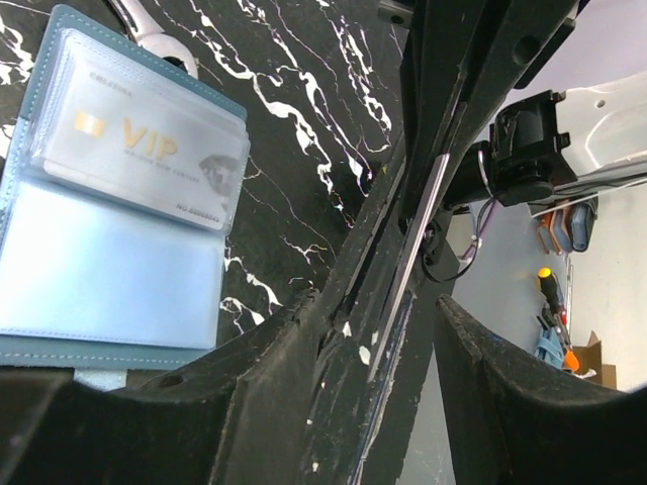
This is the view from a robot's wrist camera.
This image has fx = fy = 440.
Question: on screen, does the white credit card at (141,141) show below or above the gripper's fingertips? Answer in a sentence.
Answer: In the photo, the white credit card at (141,141) is above the gripper's fingertips.

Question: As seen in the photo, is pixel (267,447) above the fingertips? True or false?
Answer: False.

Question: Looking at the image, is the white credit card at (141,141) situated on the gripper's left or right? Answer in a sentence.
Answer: To bring the tool in line with the white credit card at (141,141), nudge it left.

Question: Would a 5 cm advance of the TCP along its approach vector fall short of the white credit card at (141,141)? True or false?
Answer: true

